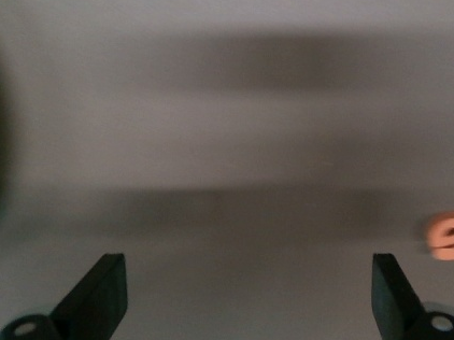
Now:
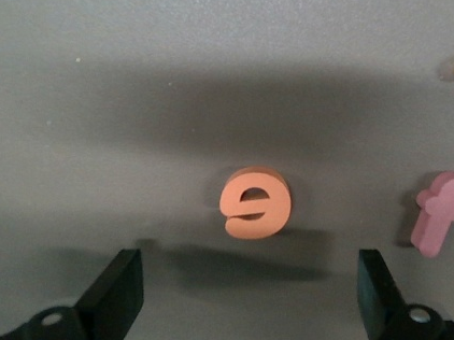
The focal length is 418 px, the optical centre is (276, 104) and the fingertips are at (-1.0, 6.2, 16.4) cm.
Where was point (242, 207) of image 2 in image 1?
[445, 240]
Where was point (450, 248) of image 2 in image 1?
out of view
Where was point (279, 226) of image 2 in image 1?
out of view
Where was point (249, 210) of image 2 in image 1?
[450, 242]
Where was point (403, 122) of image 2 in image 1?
out of view
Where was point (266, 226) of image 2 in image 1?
out of view
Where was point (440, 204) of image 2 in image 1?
out of view
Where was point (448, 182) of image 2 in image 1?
out of view
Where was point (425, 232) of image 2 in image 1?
out of view
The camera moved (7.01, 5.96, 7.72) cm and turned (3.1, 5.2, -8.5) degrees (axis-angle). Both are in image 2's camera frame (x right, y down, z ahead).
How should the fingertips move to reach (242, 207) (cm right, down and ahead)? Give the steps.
Match in image 1: (445, 240)
Lens distortion: small
With the camera's turn undone = (445, 240) rotated by (-3.1, -5.2, 8.5) degrees = (382, 282)
Shift in x = 382 - 242 = 140 px
Pixels from centre = 382 - 276 = 106 px
Depth = (focal length × move right - pixels from centre × move ahead) / shift = (418 × 7.01 - 106 × 7.72) / 140 = (2930.18 - 818.32) / 140 = 2111.86 / 140 = 15.1 cm
Right of the camera = (x - centre x) × depth / focal length = (242 - 276) × 15.1 / 418 = -1.2 cm
Down from the camera = (y - centre y) × depth / focal length = (207 - 104) × 15.1 / 418 = 3.7 cm
Offset = (right, down, depth) - fingertips = (-1.2, 3.7, 15.1) - (-1.0, 6.2, 16.4) = (-0.2, -2.5, -1.3) cm
Would the fingertips close on that exact spot? no
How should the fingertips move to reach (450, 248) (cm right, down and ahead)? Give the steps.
Match in image 1: out of view, so can't triangulate
Depth by eye ≈ 16.3 cm
Right of the camera = (x - centre x) × depth / focal length = (450 - 276) × 16.3 / 418 = 6.8 cm
Down from the camera = (y - centre y) × depth / focal length = (248 - 104) × 16.3 / 418 = 5.6 cm
Offset = (right, down, depth) - fingertips = (6.8, 5.6, 16.3) - (-1.0, 6.2, 16.4) = (7.8, -0.6, -0.1) cm
Would the fingertips close on that exact spot? no
